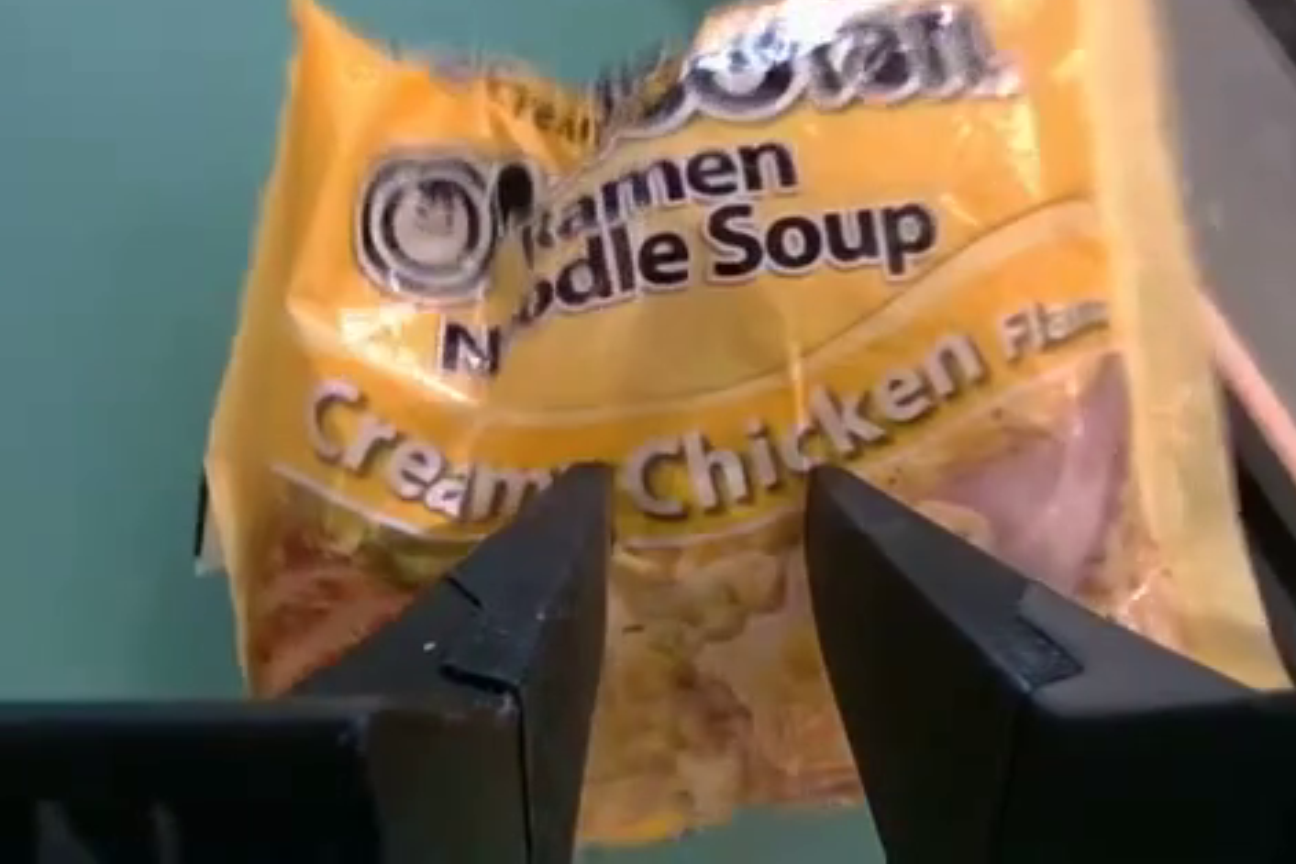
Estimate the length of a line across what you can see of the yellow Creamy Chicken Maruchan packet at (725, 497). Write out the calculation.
Real size ≈ 9.3 cm
Opposite edges: (646, 71), (782, 804)
Size in pixels = √((782 - 646)² + (804 - 71)²) = 746 px
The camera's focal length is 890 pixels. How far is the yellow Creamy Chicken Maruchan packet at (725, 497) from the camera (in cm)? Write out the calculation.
Depth = focal length × real size / size in pixels = 890 × 9.3 / 746 = 11.1 cm
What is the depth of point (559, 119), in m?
0.121
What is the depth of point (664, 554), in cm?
10.4
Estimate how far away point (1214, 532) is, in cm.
11.2
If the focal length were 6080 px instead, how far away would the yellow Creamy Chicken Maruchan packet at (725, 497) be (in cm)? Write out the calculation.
Depth = focal length × real size / size in pixels = 6080 × 9.3 / 746 = 75.8 cm
